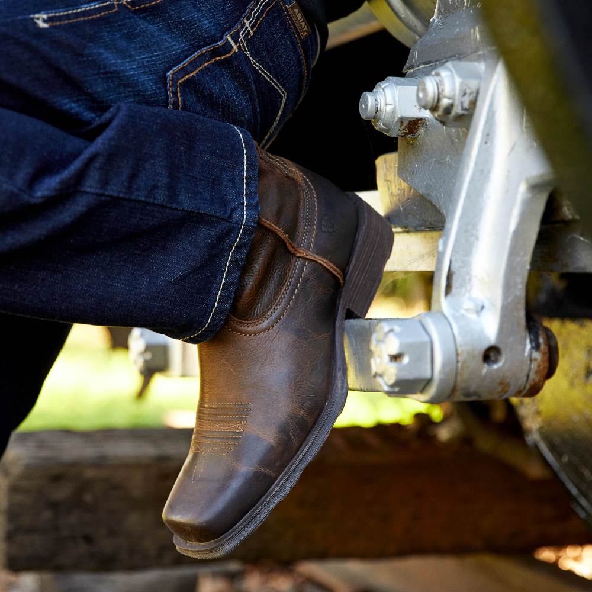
the boot sole at 347,303 z distance from camera - 0.972 m
Distance (point 241,495, the boot sole at 347,303) - 0.182 m
estimated 3D distance, the brown leather cowboy boot at 275,357 to the boot heel at 367,259 - 0.120 m
